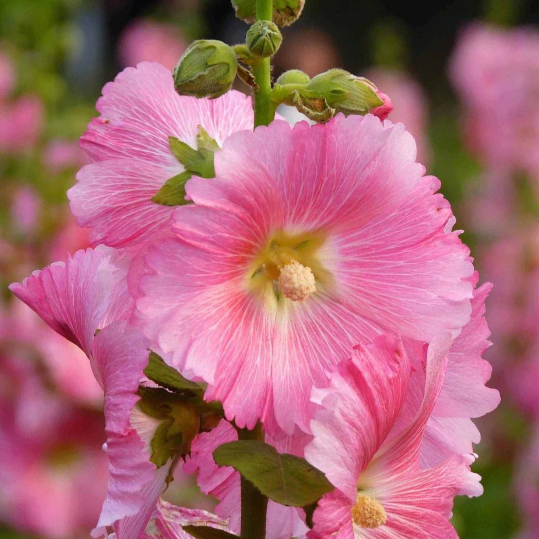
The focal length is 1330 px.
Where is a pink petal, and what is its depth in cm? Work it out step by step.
Position in the image: (120, 436)
Edges: (119, 321), (127, 538)
Size in the image = √((127 - 119)² + (538 - 321)²) = 217 px
Real size ≈ 6.3 cm
Depth = focal length · real size / size in the image = 1330 · 6.3 / 217 = 38.6 cm
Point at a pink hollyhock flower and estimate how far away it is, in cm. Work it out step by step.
Position in the image: (301, 263)
Edges: (166, 352), (430, 177)
Size in the image = √((430 - 166)² + (352 - 177)²) = 317 px
Real size ≈ 9.4 cm
Depth = focal length · real size / size in the image = 1330 · 9.4 / 317 = 39.4 cm
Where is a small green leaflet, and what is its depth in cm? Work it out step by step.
Position in the image: (275, 472)
Edges: (218, 447), (324, 493)
Size in the image = √((324 - 218)² + (493 - 447)²) = 116 px
Real size ≈ 3.4 cm
Depth = focal length · real size / size in the image = 1330 · 3.4 / 116 = 39.0 cm
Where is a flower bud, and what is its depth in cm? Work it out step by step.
Position in the image: (350, 93)
Edges: (311, 79), (391, 109)
Size in the image = √((391 - 311)² + (109 - 79)²) = 85 px
Real size ≈ 2.6 cm
Depth = focal length · real size / size in the image = 1330 · 2.6 / 85 = 40.7 cm
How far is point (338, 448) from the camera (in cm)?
37.5
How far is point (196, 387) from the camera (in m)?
0.415
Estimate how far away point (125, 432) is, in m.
0.383
